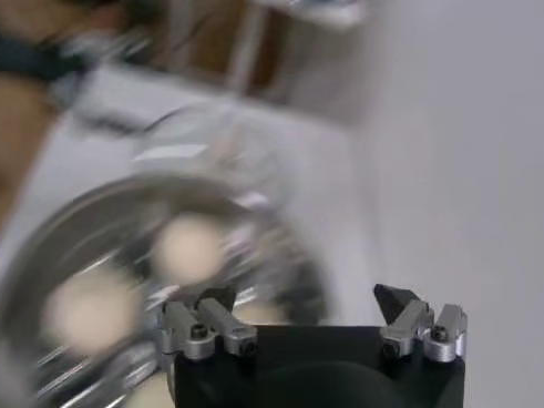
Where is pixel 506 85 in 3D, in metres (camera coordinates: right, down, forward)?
(0.305, -0.153, 0.453)

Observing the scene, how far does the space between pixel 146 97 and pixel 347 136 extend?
0.445 metres

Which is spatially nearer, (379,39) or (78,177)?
(78,177)

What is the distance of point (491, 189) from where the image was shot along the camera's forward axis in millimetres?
446

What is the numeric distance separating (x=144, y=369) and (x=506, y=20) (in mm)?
613

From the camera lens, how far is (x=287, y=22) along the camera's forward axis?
5.164 feet

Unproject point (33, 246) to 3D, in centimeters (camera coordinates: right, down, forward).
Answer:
(-21.1, 3.8, 33.1)

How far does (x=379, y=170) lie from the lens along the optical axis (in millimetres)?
726

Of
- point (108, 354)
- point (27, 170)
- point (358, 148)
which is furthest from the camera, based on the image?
point (27, 170)

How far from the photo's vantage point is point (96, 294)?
0.342 meters

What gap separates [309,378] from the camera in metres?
0.127

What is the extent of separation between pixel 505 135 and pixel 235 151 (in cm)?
46.3

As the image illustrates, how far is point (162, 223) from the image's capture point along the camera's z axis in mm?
419

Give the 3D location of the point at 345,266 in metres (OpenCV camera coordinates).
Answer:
(0.134, 0.114, 0.657)

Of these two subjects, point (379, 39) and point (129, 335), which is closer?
point (129, 335)

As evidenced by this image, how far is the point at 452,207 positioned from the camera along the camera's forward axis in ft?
1.668

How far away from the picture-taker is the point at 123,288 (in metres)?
0.360

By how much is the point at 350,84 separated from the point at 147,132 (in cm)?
54.0

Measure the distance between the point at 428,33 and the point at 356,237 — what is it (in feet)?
1.311

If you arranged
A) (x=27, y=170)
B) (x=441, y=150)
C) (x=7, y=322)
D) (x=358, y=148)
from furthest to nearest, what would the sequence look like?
(x=27, y=170) > (x=358, y=148) > (x=441, y=150) > (x=7, y=322)

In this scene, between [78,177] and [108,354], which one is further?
[78,177]

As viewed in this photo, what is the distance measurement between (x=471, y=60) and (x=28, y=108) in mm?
1564

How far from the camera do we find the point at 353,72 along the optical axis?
94.6 cm
